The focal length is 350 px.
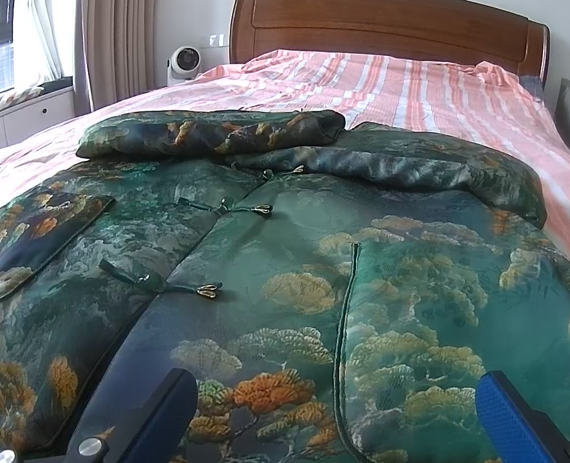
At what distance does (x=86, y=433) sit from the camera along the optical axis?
100mm

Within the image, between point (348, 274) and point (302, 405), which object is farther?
point (348, 274)

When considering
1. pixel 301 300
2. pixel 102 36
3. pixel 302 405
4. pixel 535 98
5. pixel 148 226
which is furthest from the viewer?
pixel 102 36

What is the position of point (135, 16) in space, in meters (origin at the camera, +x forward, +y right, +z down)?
(2.089, -1.196, -1.654)

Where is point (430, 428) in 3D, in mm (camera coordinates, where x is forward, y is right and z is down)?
(101, 51, 71)

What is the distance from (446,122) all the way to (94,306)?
93.3 centimetres

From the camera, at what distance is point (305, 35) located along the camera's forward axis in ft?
6.13

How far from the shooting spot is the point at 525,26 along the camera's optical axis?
1406mm

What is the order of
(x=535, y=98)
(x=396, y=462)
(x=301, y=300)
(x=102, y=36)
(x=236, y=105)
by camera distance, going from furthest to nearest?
(x=102, y=36), (x=535, y=98), (x=236, y=105), (x=301, y=300), (x=396, y=462)

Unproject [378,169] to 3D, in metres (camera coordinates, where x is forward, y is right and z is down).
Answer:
(0.292, 0.081, -0.055)

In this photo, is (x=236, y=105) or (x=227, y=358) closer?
(x=227, y=358)

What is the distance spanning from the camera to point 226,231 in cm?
21.4

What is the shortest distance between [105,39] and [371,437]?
2.69 meters

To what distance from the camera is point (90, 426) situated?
0.336 ft

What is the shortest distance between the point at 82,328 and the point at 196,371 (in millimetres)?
68

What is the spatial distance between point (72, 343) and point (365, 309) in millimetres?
142

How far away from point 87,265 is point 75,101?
2518 mm

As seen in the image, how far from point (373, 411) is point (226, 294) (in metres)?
0.09

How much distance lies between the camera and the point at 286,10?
186.0 cm

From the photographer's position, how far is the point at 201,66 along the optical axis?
92.23 inches

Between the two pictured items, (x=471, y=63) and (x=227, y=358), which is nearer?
(x=227, y=358)

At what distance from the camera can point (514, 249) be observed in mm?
176

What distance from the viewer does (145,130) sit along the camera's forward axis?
0.36 m
